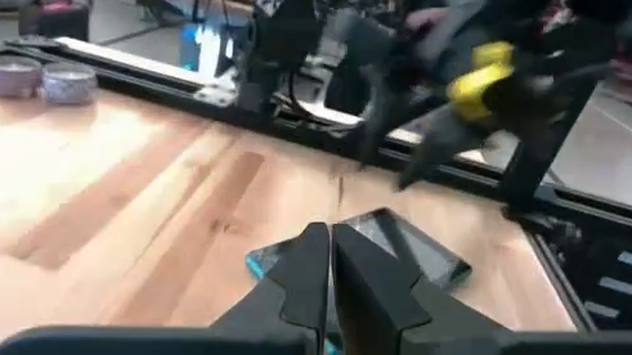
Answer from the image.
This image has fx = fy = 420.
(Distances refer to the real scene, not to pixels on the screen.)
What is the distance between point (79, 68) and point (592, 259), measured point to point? 74.6 centimeters
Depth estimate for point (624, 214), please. 61.7 centimeters
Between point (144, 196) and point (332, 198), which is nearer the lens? Point (144, 196)
